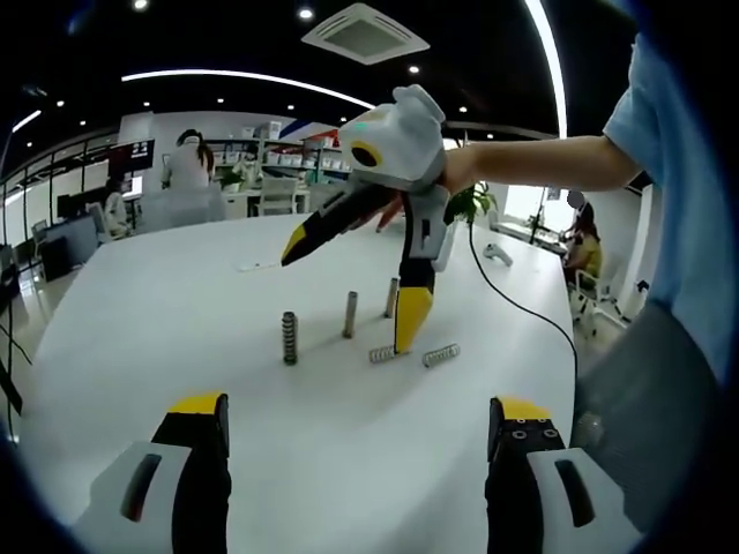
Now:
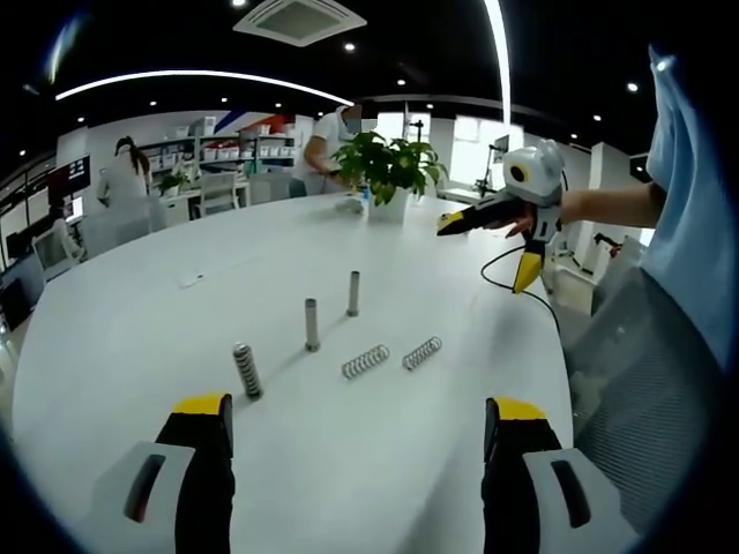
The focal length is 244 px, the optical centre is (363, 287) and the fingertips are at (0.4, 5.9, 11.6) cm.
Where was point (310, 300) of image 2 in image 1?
[352, 293]
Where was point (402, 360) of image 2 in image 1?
[422, 357]
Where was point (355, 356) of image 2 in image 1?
[382, 346]
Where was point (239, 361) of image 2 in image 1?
[286, 327]
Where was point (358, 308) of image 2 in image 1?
[392, 312]
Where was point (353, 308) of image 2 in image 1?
[389, 311]
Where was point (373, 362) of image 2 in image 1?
[397, 354]
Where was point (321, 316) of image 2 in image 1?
[359, 312]
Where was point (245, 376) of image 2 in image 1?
[287, 341]
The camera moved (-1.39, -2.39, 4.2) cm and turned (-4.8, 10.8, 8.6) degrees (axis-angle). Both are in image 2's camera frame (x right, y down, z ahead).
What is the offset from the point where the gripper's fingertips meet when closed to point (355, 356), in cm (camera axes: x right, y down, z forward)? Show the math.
In image 1: (382, 346)
Lens distortion: small
Corrected for the turn = (382, 346) rotated by (4.8, -10.8, -8.6) degrees = (343, 325)
Shift in y = 325 - 356 = -31 px
Pixels from centre = 325 - 287 = 38 px
Depth = (focal length · move down - pixels from centre · move ahead) / shift = (244 · (-2.39) - 38 · 4.2) / (-31) = (-583.16 - 159.6) / (-31) = -742.76 / (-31) = 24.0 cm
Right of the camera ≈ -0.9 cm
Down from the camera ≈ 7.0 cm
Offset = (right, down, depth) - fingertips = (-0.9, 7.0, 24.0) - (0.4, 5.9, 11.6) = (-1.3, 1.1, 12.4) cm
Is that point where the fingertips would close? no
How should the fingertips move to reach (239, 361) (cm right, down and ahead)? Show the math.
In image 1: (286, 327)
Lens distortion: too large to triangulate
Depth by eye ≈ 16.3 cm
Right of the camera ≈ -9.5 cm
Down from the camera ≈ 5.7 cm
Offset = (right, down, depth) - fingertips = (-9.5, 5.7, 16.3) - (0.4, 5.9, 11.6) = (-9.9, -0.2, 4.7) cm
Is that point where the fingertips would close? no
